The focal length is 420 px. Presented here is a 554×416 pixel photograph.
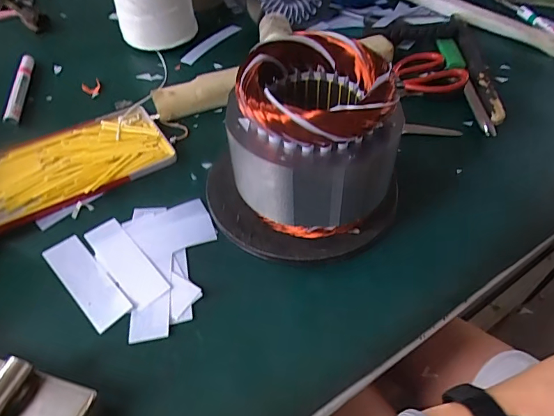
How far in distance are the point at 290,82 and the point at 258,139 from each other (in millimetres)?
80

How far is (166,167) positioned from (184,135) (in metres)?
0.055

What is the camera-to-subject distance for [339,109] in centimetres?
30.5

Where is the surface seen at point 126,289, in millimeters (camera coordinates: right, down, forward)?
(-131, 71, 378)

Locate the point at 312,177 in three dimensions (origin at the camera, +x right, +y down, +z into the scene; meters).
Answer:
(0.028, -0.024, 0.333)

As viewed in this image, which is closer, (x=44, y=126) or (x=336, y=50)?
(x=336, y=50)

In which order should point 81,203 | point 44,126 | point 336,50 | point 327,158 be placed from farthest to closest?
point 44,126 > point 81,203 > point 336,50 > point 327,158

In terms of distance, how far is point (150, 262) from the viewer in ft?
1.299

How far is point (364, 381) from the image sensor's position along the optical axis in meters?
0.333

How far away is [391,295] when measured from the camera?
37.0cm

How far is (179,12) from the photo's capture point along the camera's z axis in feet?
1.994

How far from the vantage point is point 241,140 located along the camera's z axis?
0.340m

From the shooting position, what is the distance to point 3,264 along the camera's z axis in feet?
1.326

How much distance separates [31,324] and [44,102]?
32.5 cm

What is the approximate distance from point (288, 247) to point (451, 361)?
0.297 m

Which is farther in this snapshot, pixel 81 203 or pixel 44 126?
pixel 44 126

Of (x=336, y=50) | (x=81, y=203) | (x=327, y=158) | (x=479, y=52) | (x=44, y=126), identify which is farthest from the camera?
(x=479, y=52)

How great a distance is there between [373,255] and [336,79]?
0.541 ft

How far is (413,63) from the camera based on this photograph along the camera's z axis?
60.6 centimetres

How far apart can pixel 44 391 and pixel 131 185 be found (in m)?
0.217

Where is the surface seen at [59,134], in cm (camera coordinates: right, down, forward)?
(-25.1, -8.5, 50.6)

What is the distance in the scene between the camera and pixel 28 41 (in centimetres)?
65.6

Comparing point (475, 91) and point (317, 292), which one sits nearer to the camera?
point (317, 292)
